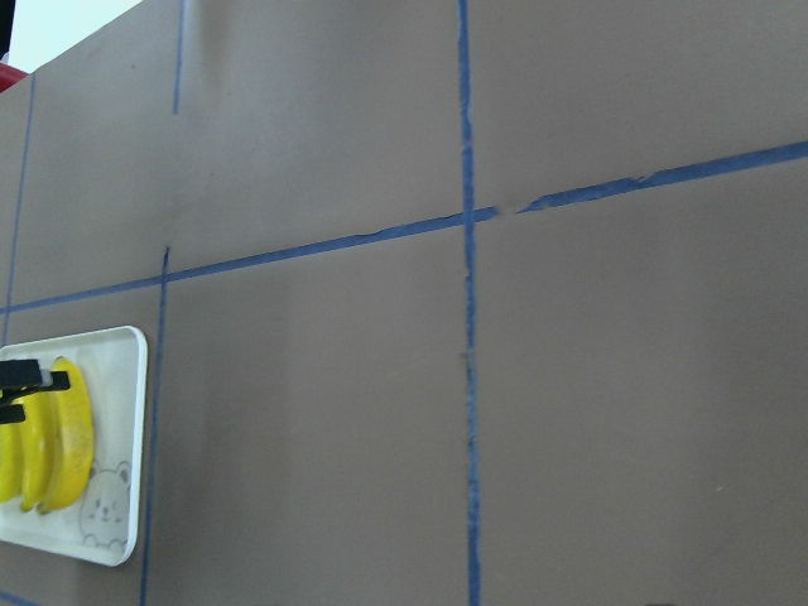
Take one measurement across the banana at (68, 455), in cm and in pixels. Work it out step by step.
Physical span ≈ 15.6 cm
Endpoints: (63, 506), (77, 367)
Span in the image = √((77 − 63)² + (506 − 367)²) = 140 px
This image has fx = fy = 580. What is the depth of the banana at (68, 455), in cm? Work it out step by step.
Depth = focal length × physical span / span in the image = 580 × 15.6 / 140 = 64.6 cm
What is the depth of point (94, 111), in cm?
76.8
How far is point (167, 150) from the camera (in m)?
0.670
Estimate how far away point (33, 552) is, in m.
0.696
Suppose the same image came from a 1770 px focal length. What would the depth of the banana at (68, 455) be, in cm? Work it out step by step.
Depth = focal length × physical span / span in the image = 1770 × 15.6 / 140 = 197.2 cm
